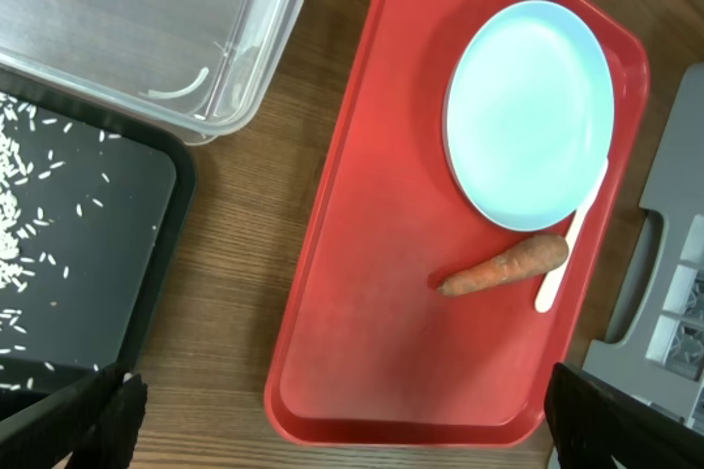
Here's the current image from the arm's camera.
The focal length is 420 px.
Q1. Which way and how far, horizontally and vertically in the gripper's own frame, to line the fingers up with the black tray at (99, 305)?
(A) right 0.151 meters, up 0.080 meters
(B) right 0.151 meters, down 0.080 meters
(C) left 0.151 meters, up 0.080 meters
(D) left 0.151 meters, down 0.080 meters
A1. D

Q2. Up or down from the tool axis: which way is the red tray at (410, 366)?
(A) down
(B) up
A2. A

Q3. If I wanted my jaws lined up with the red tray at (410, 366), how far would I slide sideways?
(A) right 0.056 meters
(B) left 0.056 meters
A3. A

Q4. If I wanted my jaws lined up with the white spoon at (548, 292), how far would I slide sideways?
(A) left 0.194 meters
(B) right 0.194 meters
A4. B

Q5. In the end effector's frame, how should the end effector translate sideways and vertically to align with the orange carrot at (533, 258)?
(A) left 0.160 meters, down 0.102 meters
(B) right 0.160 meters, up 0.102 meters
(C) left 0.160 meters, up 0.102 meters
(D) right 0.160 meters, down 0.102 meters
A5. D

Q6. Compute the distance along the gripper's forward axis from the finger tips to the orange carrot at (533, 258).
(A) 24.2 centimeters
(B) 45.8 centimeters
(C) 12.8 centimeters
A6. A

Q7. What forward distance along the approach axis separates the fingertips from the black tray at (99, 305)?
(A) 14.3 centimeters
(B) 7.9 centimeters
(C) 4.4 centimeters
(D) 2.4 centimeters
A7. A

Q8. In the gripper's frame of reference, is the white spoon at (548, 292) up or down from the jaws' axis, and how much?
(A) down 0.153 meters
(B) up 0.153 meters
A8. A

